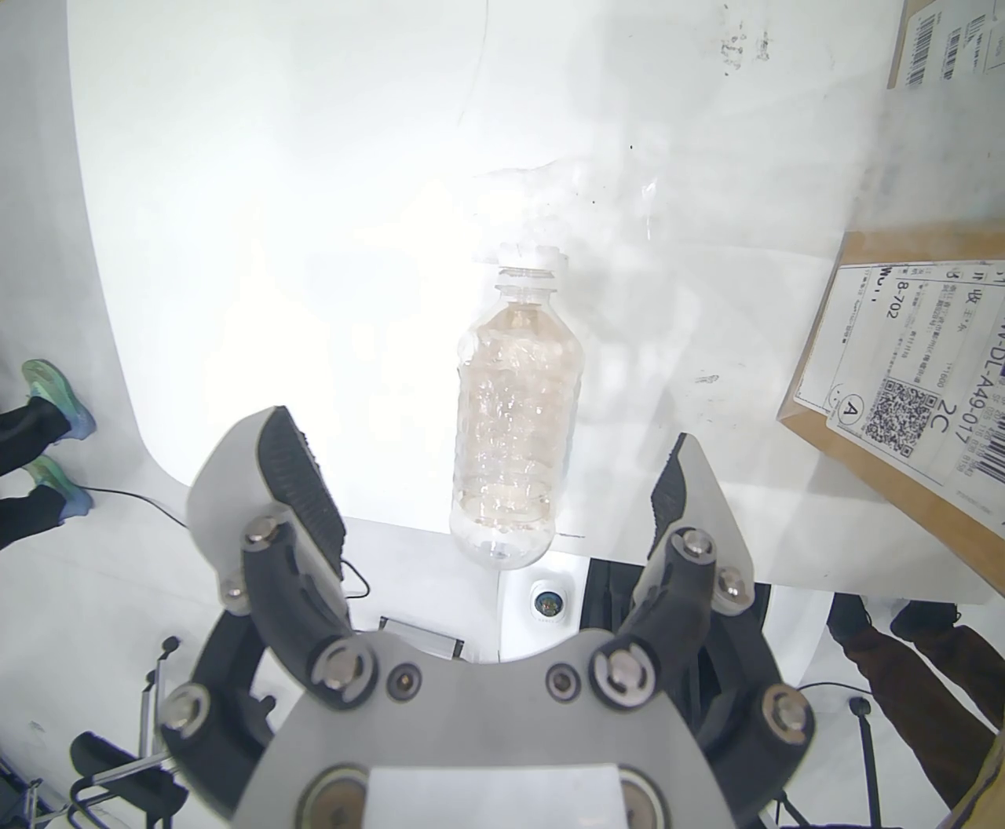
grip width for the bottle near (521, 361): 6.1 centimeters
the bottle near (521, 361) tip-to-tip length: 17.4 centimeters
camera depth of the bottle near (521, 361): 18.1 centimeters
